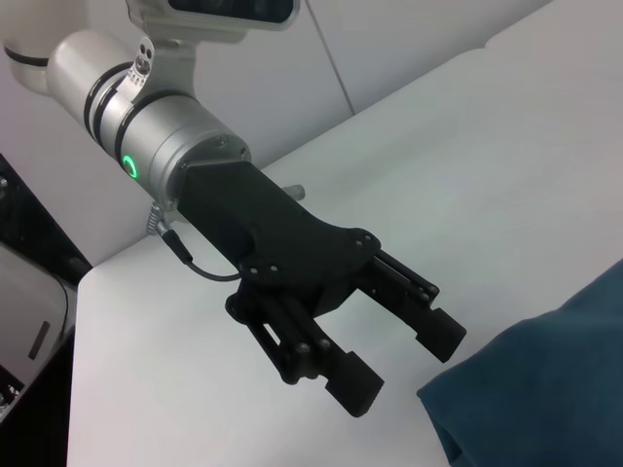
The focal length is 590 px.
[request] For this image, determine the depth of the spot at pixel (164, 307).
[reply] Around 0.568 m.
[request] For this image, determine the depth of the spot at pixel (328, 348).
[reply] Around 0.227 m.
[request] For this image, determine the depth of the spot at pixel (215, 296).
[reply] Around 0.545 m.
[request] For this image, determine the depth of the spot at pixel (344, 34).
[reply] Around 0.693 m.
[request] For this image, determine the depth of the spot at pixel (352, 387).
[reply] Around 0.223 m.
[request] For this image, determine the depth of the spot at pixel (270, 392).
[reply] Around 0.413 m.
